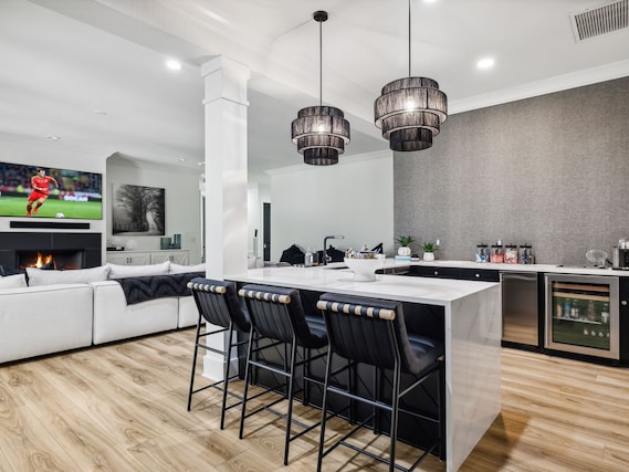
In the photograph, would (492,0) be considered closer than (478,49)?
Yes

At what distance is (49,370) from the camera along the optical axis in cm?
348

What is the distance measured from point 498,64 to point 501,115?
2.89ft

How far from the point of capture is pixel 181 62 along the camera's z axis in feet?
11.3

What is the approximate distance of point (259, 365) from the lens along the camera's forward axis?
2.38m

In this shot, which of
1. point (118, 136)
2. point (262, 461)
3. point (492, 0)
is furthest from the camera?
point (118, 136)

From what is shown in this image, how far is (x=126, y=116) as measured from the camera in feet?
17.7

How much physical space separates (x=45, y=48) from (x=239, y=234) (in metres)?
2.43

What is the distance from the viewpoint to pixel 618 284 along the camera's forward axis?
3304 millimetres

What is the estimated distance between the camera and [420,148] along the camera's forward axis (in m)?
2.85

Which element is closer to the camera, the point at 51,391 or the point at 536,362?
the point at 51,391

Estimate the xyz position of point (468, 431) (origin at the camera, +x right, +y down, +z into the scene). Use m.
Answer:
(0.83, 1.05, 2.01)

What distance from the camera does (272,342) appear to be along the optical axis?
9.75ft

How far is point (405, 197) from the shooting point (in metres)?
5.33

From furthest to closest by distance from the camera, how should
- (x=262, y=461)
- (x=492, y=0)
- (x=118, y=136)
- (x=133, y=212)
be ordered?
(x=133, y=212), (x=118, y=136), (x=492, y=0), (x=262, y=461)

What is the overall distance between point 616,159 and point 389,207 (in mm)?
3580

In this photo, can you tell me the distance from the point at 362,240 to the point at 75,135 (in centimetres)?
524

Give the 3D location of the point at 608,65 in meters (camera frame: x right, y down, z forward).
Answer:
(2.95, -1.71, 3.72)

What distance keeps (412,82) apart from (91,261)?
7132 mm

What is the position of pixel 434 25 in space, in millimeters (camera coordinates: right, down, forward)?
(986, -1713, 3073)

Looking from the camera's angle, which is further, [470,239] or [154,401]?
[470,239]

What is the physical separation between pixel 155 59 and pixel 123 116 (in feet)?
6.89

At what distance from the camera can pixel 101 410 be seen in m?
2.65
